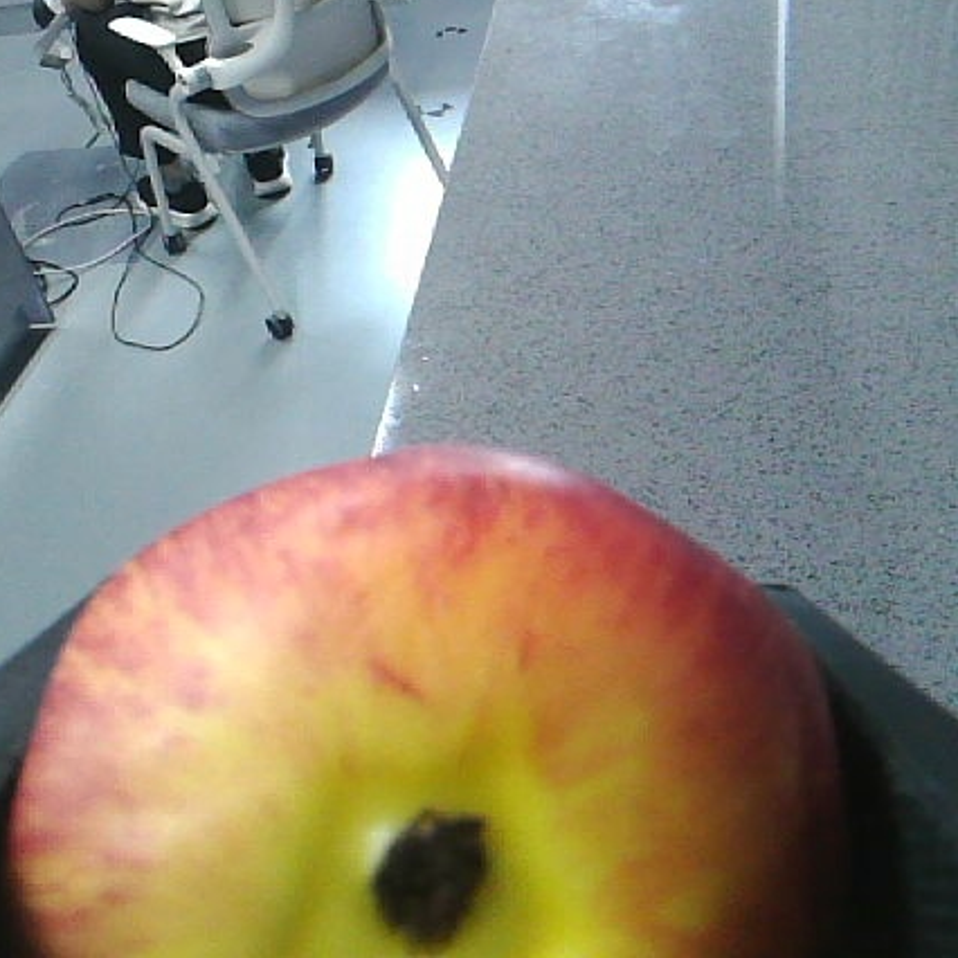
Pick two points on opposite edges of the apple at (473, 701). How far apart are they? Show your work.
Real size ≈ 6.0 cm
Edge pixels: (43, 701), (826, 701)
Apparent size = 826 - 43 = 783 px
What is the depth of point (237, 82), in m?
1.999
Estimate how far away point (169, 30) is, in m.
2.052
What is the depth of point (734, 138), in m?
0.946
